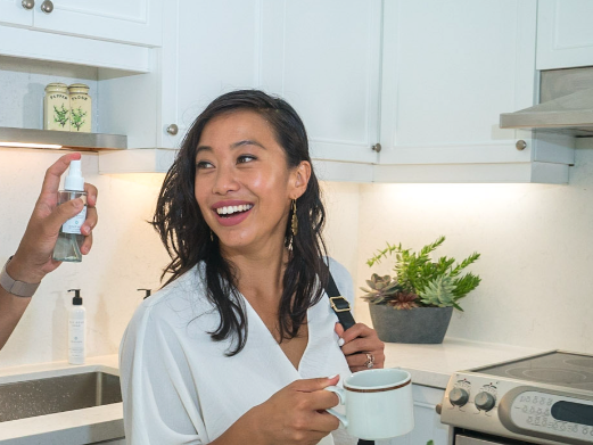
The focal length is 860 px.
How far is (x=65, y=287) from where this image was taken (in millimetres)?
2749

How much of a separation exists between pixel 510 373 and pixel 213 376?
1.45 meters

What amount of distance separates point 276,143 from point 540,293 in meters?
1.82

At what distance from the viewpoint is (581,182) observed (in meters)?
3.18

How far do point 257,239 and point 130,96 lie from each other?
110cm

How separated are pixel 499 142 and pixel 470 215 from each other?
456mm

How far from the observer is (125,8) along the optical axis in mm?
2406

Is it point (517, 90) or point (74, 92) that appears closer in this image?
point (74, 92)

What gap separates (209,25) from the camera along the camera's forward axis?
2633 millimetres

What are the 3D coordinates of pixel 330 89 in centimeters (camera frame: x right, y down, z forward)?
(11, -47, 306)

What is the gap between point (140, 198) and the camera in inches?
116

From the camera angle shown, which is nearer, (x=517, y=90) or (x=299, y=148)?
(x=299, y=148)

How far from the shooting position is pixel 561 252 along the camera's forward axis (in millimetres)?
3206

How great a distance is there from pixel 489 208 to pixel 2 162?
179cm

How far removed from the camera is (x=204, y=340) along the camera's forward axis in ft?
5.06

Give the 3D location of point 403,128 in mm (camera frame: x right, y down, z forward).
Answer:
(379, -343, 3209)

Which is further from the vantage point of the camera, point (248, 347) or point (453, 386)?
point (453, 386)

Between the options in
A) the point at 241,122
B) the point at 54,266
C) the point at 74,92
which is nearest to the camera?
the point at 54,266

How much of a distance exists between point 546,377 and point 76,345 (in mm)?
1421

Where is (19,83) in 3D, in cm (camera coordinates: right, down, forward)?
(-84, -43, 254)

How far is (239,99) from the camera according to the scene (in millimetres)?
1737

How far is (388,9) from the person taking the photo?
3.25 metres

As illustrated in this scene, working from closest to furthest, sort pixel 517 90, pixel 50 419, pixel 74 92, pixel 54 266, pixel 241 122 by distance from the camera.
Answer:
1. pixel 54 266
2. pixel 241 122
3. pixel 50 419
4. pixel 74 92
5. pixel 517 90
